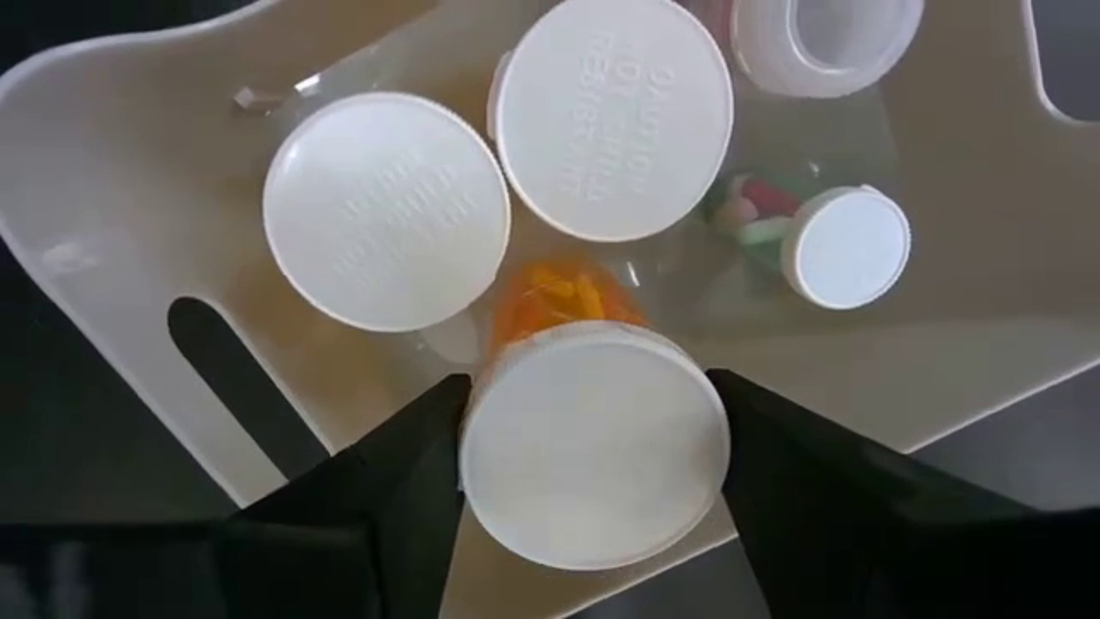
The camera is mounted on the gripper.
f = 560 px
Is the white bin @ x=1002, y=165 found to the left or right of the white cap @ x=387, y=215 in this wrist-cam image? right
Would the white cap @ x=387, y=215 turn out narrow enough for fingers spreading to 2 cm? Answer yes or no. no
